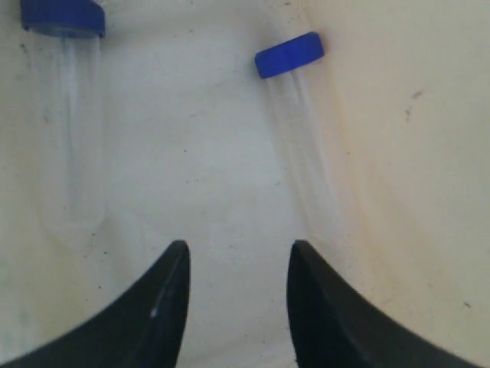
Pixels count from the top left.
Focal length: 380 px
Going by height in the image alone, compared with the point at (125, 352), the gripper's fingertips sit higher.
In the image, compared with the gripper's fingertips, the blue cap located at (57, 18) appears higher.
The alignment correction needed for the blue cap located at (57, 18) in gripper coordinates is 7.7 cm left and 7.5 cm up.
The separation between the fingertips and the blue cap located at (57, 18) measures 12.8 cm.
